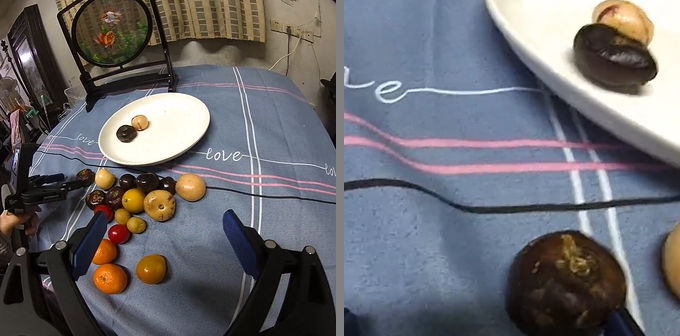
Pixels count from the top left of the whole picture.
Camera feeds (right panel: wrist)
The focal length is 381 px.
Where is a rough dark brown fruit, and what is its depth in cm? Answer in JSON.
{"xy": [564, 288], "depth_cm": 11.7}
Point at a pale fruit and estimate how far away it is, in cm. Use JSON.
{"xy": [623, 19], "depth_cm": 20.0}
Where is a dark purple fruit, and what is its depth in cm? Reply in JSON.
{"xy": [616, 56], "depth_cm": 17.9}
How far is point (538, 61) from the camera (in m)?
0.157
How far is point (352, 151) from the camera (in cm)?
15.1
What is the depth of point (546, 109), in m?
0.189
